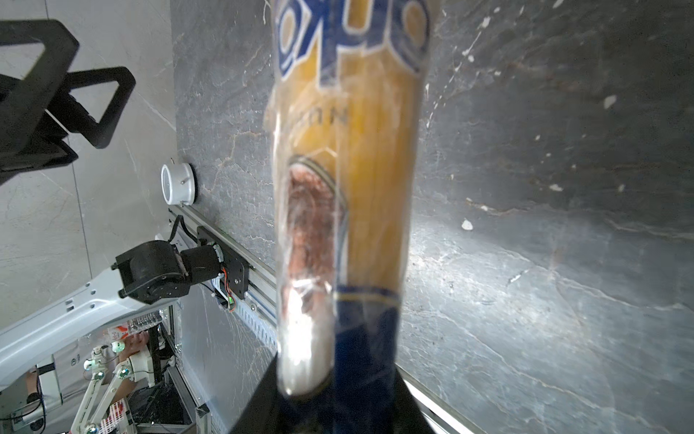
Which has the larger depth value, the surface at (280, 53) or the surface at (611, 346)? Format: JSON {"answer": "surface at (611, 346)"}
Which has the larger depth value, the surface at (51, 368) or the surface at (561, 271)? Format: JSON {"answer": "surface at (51, 368)"}
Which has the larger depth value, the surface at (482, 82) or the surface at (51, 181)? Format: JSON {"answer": "surface at (51, 181)"}
